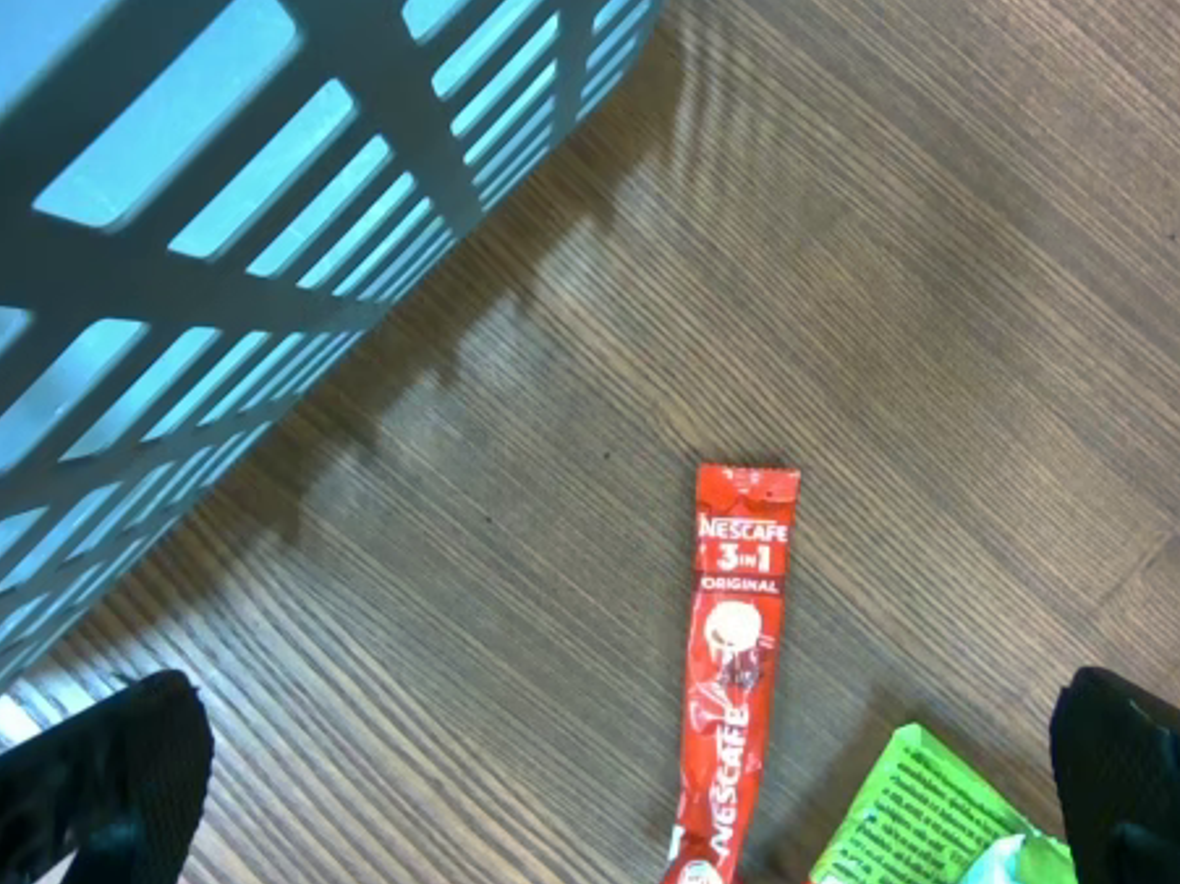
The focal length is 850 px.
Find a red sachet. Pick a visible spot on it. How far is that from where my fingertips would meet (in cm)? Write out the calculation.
Where the fingertips would meet: pixel (627, 718), depth ≈ 9.5 cm
Red sachet: pixel (746, 495), depth ≈ 28.5 cm
Ahead = object depth − fingertip depth = 28.5 − 9.5 = 19.0 cm
Right of the fingertips ≈ 3.8 cm
Down from the fingertips ≈ -0.8 cm
Total distance = √(ahead² + right² + down²) = √(19.0² + 3.8² + (-0.8)²) = 19.4 cm
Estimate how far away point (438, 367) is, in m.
0.29
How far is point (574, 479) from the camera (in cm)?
29.0
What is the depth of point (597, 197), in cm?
28.9
